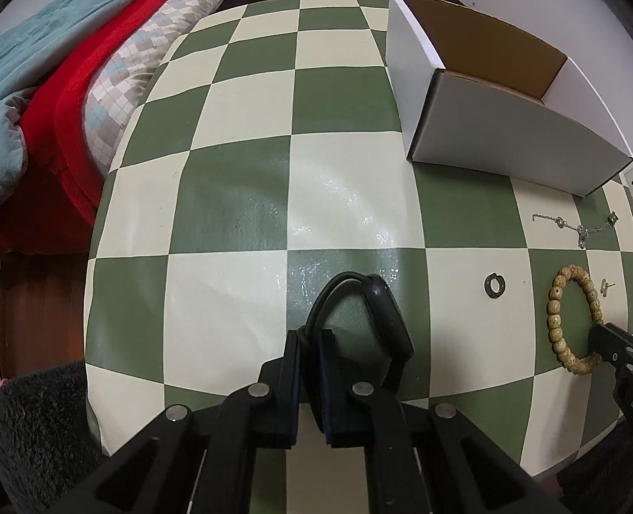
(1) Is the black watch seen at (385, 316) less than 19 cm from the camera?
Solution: Yep.
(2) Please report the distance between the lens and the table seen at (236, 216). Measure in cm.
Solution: 15.1 cm.
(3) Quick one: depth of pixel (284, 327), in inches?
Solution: 5.2 in.
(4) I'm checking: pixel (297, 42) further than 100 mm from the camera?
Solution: Yep.
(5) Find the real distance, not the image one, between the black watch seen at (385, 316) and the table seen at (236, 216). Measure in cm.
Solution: 10.0 cm.
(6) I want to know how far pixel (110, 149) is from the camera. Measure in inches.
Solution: 9.1 in.
